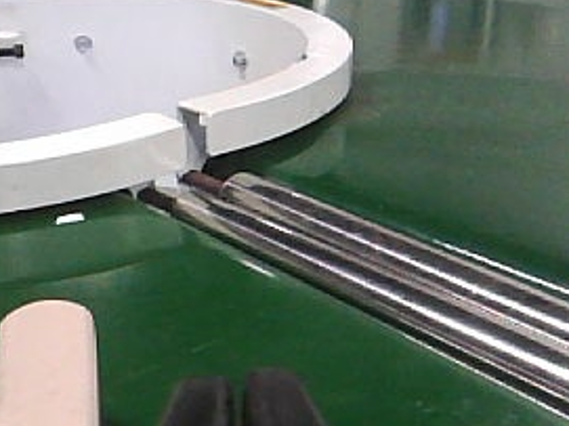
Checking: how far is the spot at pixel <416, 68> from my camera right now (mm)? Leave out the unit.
982
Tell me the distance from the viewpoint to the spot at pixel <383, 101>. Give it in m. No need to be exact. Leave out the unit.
0.88
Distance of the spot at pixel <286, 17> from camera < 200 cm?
yes
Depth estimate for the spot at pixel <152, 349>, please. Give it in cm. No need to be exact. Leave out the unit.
49
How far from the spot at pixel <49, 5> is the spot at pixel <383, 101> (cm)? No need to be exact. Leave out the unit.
45
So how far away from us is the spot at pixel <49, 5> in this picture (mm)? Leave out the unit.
1138
